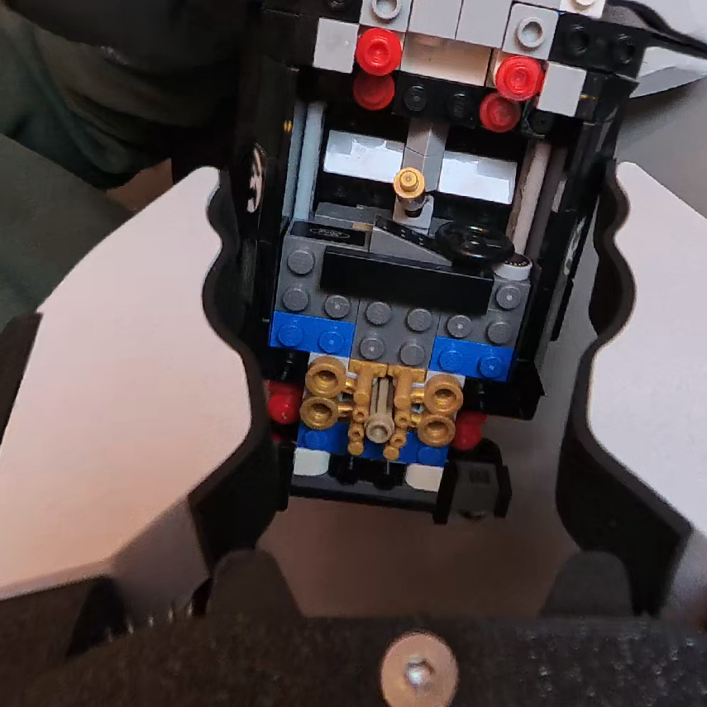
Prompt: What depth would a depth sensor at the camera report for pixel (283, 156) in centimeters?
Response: 11.7 cm

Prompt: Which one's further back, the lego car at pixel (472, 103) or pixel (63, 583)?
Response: the lego car at pixel (472, 103)

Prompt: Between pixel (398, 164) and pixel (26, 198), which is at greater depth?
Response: pixel (26, 198)

